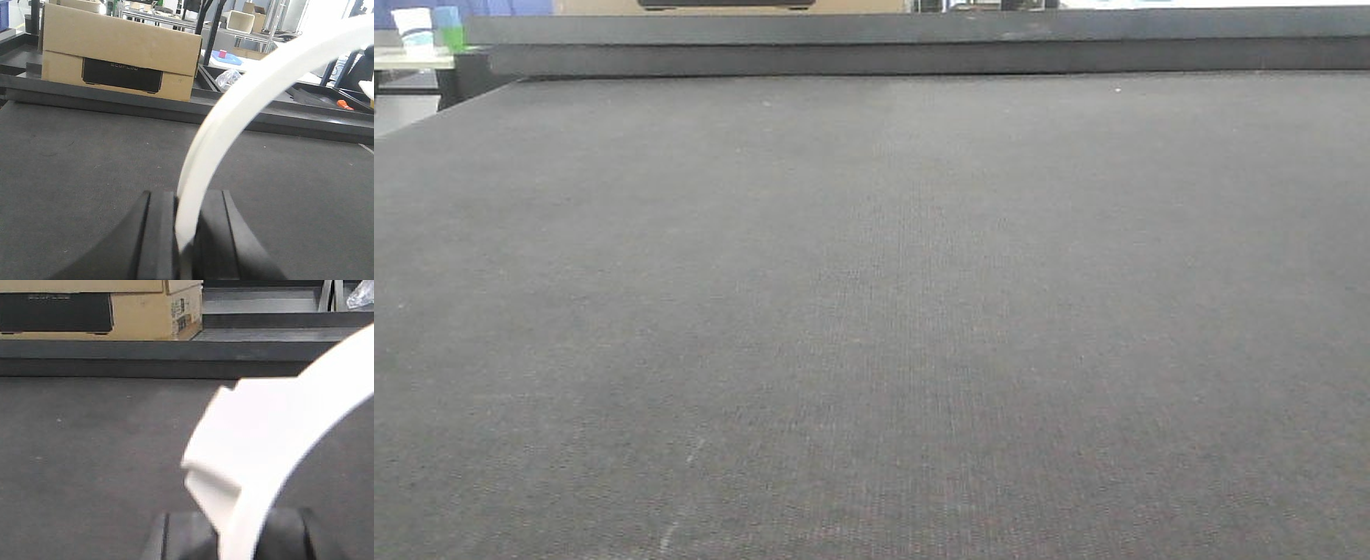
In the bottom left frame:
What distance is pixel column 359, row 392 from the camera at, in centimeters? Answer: Pixel column 359, row 392 lies at roughly 10.1 cm from the camera.
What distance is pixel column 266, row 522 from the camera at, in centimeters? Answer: Pixel column 266, row 522 lies at roughly 9.7 cm from the camera.
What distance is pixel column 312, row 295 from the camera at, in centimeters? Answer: Pixel column 312, row 295 lies at roughly 144.4 cm from the camera.
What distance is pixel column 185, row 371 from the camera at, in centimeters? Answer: Pixel column 185, row 371 lies at roughly 101.6 cm from the camera.
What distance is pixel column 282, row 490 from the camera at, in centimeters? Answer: Pixel column 282, row 490 lies at roughly 66.0 cm from the camera.
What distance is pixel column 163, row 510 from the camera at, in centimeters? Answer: Pixel column 163, row 510 lies at roughly 67.8 cm from the camera.
